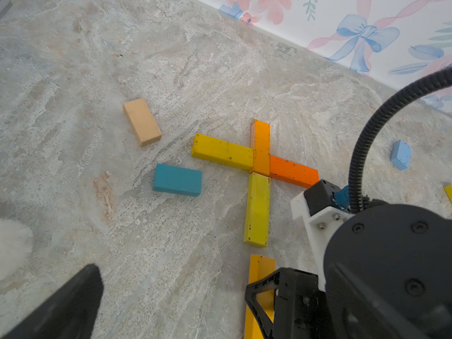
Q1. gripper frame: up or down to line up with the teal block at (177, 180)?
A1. In the end effector's frame, the vertical direction toward the teal block at (177, 180) is down.

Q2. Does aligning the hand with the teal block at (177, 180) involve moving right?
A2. No

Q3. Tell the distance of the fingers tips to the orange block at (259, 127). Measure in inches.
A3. Distance is 11.7 in.

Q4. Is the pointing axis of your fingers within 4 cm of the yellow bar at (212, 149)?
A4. No

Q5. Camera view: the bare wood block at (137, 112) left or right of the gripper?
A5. Left.

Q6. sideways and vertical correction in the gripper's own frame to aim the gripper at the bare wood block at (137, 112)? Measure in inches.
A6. You'd move 4.1 in to the left and 1.0 in down.

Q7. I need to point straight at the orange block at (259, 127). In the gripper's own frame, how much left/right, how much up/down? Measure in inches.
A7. The alignment correction needed for the orange block at (259, 127) in the gripper's frame is 2.7 in to the right and 2.7 in down.

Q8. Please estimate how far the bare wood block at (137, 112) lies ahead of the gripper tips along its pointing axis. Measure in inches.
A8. 9.1 in along the approach axis.

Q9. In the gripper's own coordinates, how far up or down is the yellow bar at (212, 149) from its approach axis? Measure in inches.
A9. The TCP, moving up or down in the gripper frame to center on the yellow bar at (212, 149), needs to go 2.9 in down.

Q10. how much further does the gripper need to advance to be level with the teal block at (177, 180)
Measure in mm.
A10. 176 mm ahead.

